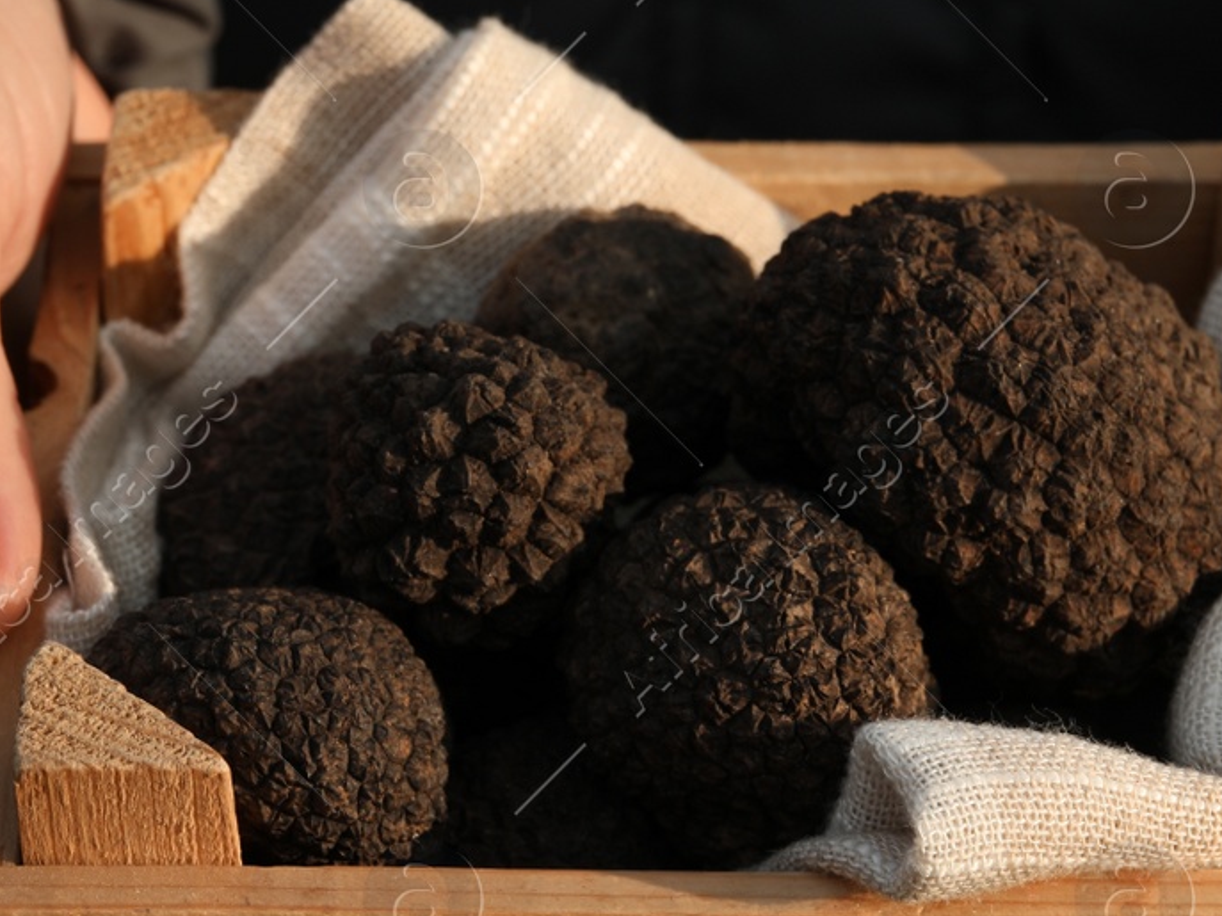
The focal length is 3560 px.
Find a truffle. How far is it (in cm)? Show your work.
Location: (1000, 420)
Edges: (783, 242), (1192, 584)
Size in the image = √((1192 - 783)² + (584 - 242)²) = 533 px
Physical size ≈ 6.7 cm
Distance from the camera = focal length × physical size / size in the image = 3560 × 6.7 / 533 = 44.8 cm
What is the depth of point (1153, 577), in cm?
44.8
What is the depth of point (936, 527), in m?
0.44
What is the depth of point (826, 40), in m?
0.56
